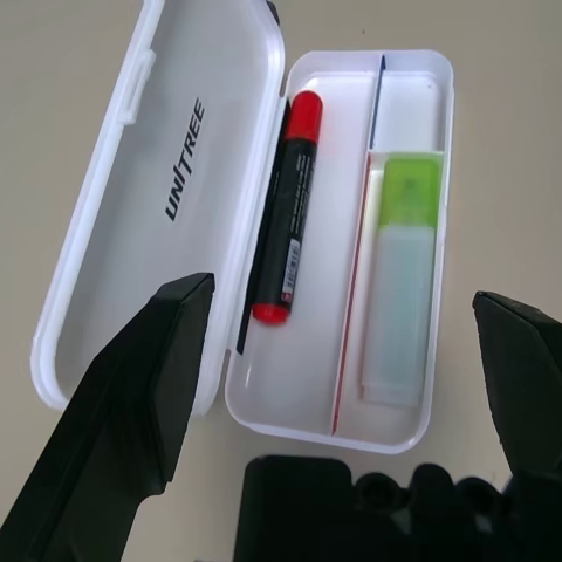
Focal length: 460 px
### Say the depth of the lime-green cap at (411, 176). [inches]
8.6

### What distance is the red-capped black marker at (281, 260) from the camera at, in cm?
21.2

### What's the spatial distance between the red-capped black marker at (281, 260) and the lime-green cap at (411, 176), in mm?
73

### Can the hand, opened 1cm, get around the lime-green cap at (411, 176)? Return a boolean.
False

